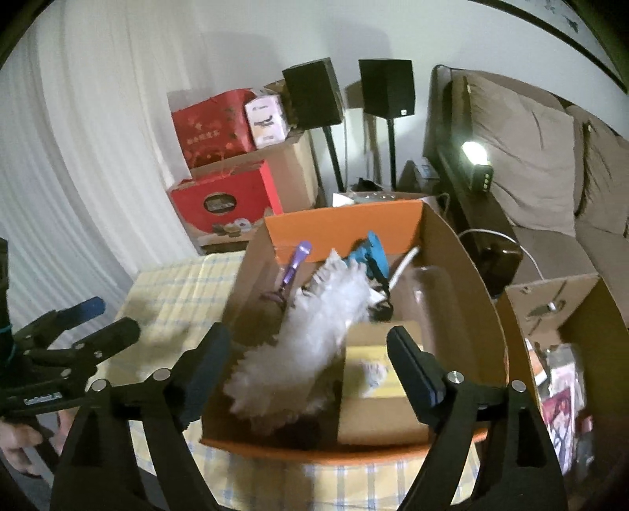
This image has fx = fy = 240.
Point to a white fluffy duster.
Answer: column 315, row 338
I'd like to know which is nearer the camera: the spot at column 429, row 336 or the spot at column 225, row 401.
Answer: the spot at column 225, row 401
Give a pixel on any box, and its distance along the optical axis in mm.
Answer: column 461, row 253, 226 millimetres
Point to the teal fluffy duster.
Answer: This image doesn't seem to have a teal fluffy duster in it.
Estimate the real-world distance between the spot at column 347, row 350 and the spot at column 401, row 216. (in mm)
Answer: 202 millimetres
